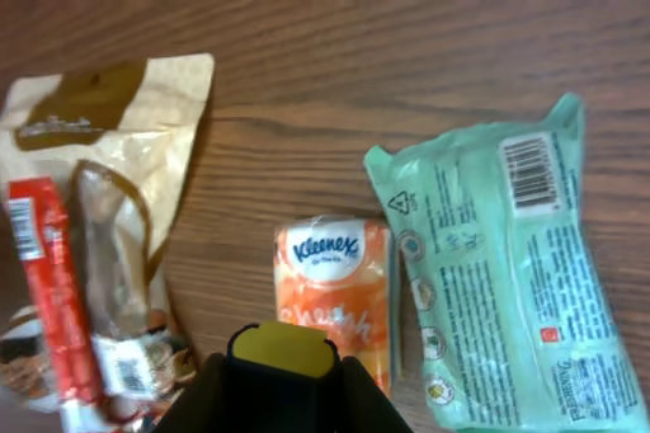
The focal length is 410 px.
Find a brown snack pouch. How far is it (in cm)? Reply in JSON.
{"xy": [95, 217], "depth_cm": 21.3}
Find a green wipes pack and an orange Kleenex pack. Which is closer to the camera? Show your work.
Green wipes pack: pixel (510, 279), depth ≈ 15.1 cm
Orange Kleenex pack: pixel (330, 295), depth ≈ 17.5 cm
Depths: 15.1 < 17.5
Closer to the camera: green wipes pack
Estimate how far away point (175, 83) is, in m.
0.221
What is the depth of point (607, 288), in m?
0.158
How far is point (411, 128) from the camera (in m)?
0.181
